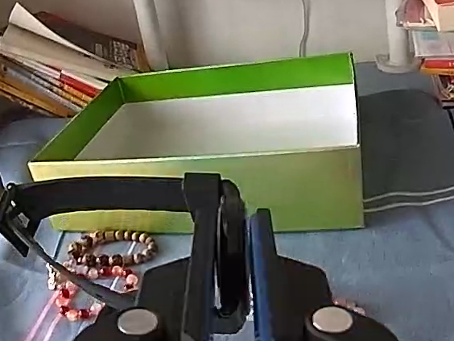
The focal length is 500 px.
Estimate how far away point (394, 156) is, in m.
0.45
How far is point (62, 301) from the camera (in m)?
0.33
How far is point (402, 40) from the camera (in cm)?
64.5
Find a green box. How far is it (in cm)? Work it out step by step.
Pixel: (275, 129)
Edge pixels: (33, 159), (359, 140)
Size in the image = √((359 − 33)² + (159 − 140)²) = 327 px
Real size ≈ 31.5 cm
Depth = focal length × real size ÷ size in the image = 500 × 31.5 ÷ 327 = 48.2 cm
